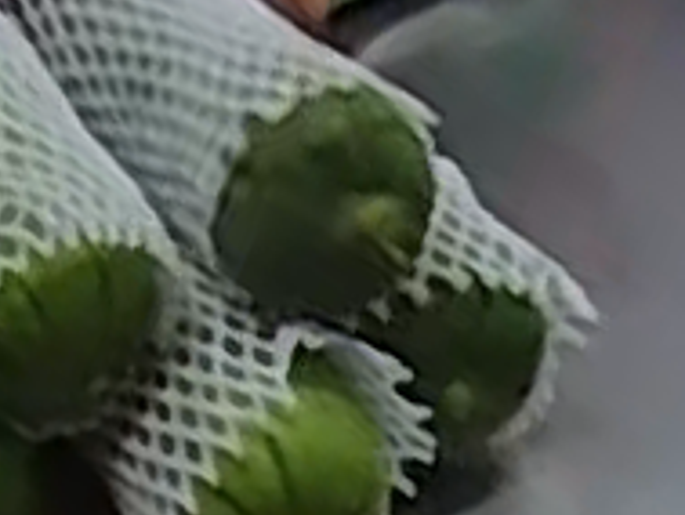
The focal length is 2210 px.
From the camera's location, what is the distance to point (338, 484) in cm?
59.8

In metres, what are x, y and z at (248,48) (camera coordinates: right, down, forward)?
(-0.027, -0.059, 0.624)

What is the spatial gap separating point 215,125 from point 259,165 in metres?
0.02

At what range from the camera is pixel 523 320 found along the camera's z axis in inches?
25.70

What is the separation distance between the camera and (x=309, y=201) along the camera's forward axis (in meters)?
0.60

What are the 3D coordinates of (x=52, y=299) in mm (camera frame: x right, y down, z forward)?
(-76, 11, 577)

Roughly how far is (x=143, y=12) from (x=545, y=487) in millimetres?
197

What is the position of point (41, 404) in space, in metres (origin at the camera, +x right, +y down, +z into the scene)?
(-0.083, 0.040, 0.603)

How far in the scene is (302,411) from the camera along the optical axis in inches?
23.49

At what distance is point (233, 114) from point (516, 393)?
0.13 metres

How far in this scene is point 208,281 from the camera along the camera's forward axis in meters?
0.61

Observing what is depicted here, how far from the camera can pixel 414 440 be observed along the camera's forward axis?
637 mm

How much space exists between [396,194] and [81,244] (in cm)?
8.9

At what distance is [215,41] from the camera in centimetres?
63.2

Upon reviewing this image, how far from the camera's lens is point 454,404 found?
64.4 cm

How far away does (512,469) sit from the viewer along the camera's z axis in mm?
702
